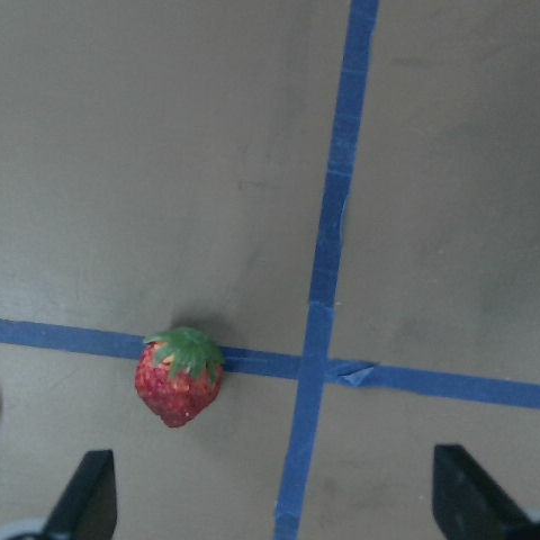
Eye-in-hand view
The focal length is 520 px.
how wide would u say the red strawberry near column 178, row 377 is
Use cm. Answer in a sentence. I'd estimate 3.3 cm.
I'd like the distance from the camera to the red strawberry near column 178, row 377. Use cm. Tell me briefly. Close to 17.8 cm.
